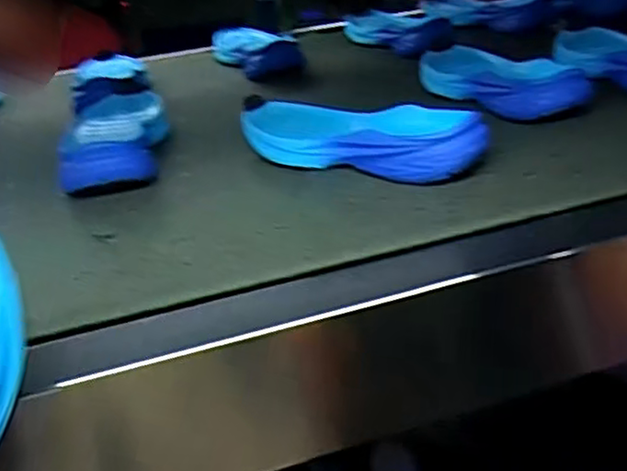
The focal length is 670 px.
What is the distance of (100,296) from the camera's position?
0.407 m

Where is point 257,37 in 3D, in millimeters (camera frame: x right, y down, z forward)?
(-84, -298, 1009)

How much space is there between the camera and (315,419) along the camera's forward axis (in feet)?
2.375

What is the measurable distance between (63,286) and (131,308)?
0.203 feet

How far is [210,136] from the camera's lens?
667 millimetres

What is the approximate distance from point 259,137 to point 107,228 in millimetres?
158

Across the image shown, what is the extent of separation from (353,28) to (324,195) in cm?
60.4

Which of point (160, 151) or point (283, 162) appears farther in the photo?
point (160, 151)

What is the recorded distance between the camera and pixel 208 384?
725mm

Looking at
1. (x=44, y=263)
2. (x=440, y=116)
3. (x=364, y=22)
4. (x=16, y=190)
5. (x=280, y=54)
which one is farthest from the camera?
(x=364, y=22)

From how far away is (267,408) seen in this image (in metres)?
0.727

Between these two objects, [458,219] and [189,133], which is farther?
[189,133]

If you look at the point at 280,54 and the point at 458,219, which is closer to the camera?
the point at 458,219

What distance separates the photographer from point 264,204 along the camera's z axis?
0.501m

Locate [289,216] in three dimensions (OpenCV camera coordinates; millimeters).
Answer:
(-17, -13, 476)

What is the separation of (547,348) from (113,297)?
1.709 feet

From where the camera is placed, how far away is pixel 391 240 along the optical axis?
0.443 m

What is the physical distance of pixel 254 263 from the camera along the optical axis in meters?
0.421

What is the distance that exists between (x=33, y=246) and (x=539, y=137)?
16.20 inches

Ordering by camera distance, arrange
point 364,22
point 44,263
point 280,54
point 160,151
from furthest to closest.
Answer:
point 364,22 → point 280,54 → point 160,151 → point 44,263

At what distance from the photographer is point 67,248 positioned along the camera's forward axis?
46.6 centimetres

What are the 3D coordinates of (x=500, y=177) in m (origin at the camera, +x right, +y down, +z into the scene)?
(0.141, -0.044, 0.505)

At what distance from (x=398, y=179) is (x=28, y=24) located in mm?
1213
